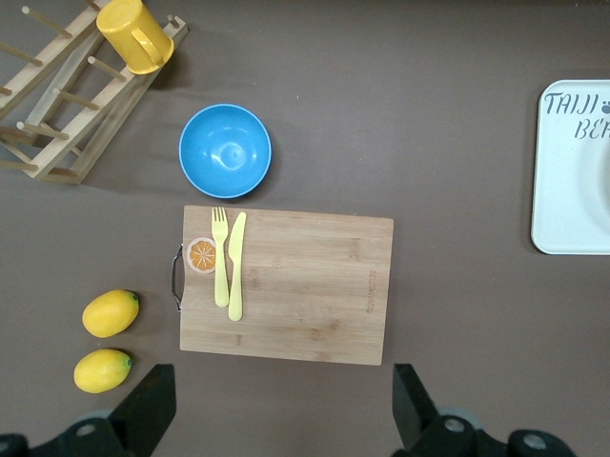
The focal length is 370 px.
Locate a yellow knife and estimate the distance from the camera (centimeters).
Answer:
(236, 261), 57.9 centimeters

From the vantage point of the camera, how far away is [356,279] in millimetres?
579

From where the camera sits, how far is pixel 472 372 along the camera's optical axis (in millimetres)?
598

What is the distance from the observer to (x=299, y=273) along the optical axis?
22.88 inches

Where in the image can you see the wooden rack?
(67, 125)

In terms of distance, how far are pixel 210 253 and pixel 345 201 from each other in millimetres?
227

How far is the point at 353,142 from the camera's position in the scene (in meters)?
0.573

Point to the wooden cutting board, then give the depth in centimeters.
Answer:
(305, 286), 58.3 centimeters

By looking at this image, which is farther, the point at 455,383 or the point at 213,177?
the point at 455,383

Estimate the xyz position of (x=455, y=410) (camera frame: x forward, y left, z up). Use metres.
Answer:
(0.584, -0.234, -0.284)

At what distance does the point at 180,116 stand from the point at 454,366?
593mm

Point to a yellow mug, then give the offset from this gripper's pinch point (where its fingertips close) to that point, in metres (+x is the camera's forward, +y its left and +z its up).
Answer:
[132, 34], offset (0.293, 0.208, 0.310)

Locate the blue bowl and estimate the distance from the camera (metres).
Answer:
[225,150], 0.565 metres

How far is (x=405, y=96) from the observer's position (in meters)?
0.565

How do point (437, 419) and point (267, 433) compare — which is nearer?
point (437, 419)

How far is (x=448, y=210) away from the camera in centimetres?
57.8

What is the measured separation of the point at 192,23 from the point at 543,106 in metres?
0.554

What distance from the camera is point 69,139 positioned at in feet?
1.658

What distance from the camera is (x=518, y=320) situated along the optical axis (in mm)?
589

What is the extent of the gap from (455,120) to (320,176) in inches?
8.81

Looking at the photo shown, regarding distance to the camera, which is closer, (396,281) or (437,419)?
(437,419)

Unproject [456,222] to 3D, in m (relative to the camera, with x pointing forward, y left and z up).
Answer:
(0.579, -0.232, 0.016)
